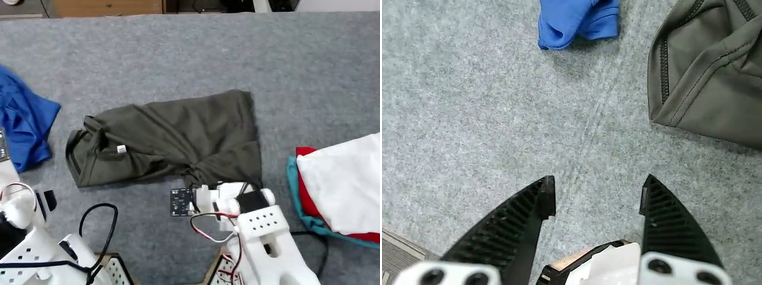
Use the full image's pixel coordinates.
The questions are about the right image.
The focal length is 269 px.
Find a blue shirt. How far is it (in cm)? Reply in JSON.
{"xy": [578, 20], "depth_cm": 22.1}
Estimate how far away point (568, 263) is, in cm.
26.4
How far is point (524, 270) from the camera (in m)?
0.094
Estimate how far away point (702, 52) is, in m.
0.217
